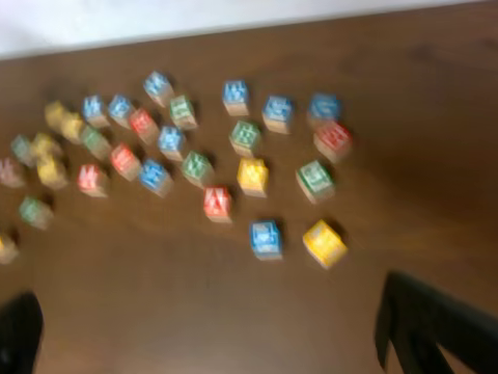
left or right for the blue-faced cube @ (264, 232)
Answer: Looks like right.
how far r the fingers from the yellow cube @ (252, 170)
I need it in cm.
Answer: Distance is 34.2 cm.
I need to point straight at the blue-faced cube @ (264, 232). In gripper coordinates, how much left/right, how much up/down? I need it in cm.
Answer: Go 7.3 cm to the right and 14.1 cm down.
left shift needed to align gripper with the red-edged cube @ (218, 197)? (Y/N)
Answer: N
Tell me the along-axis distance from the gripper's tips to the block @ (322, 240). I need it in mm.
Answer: Something like 243 mm.
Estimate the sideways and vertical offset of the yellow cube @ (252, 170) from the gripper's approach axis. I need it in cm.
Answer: In the gripper frame, pointing the fingers straight at the yellow cube @ (252, 170) calls for a shift of 6.4 cm to the right and 8.9 cm down.
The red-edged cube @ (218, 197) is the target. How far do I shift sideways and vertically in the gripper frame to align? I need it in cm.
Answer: The alignment correction needed for the red-edged cube @ (218, 197) in the gripper's own frame is 2.1 cm to the right and 12.0 cm down.
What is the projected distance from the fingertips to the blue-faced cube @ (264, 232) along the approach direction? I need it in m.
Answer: I'd say 0.264 m.
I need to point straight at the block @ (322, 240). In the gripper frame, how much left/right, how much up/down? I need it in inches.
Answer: To center the block @ (322, 240) on the tool axis, the gripper moves 5.2 in to the right and 5.5 in down.
